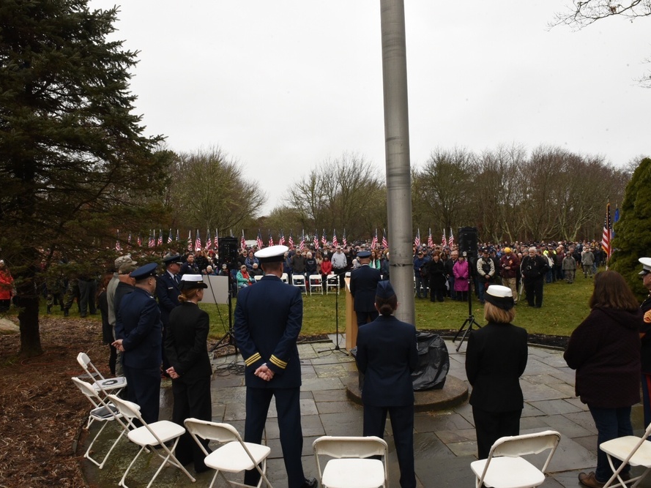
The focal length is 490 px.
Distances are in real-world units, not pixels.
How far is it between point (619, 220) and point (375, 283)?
3827 mm

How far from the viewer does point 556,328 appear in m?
11.2

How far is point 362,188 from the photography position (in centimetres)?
4293

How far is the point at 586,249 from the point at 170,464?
85.7ft

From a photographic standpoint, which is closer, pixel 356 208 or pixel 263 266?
pixel 263 266

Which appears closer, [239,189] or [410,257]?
[410,257]

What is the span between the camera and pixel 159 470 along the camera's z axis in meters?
3.80

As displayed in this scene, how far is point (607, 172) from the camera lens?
4132cm

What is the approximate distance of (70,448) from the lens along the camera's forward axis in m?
5.03

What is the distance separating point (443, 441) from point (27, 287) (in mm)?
7010

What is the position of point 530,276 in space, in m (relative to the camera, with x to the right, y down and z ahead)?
(6.10, 0.96, 14.53)

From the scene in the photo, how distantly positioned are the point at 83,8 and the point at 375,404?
28.5 ft

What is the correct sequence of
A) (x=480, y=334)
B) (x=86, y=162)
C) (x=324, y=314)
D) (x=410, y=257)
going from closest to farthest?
1. (x=480, y=334)
2. (x=410, y=257)
3. (x=86, y=162)
4. (x=324, y=314)

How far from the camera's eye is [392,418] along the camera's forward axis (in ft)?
12.5

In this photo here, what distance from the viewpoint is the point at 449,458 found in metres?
4.52

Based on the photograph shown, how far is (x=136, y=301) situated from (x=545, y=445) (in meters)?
3.75

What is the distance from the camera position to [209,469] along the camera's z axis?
441cm

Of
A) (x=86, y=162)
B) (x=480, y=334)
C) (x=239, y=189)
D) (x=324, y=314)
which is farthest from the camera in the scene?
(x=239, y=189)

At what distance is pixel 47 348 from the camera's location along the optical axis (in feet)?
31.2

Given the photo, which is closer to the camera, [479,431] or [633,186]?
[479,431]

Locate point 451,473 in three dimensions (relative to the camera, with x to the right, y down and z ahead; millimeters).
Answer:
(1082, 1974, 4197)

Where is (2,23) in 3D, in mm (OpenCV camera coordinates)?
(-5182, -3550, 7864)

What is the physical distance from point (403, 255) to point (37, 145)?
6.35m
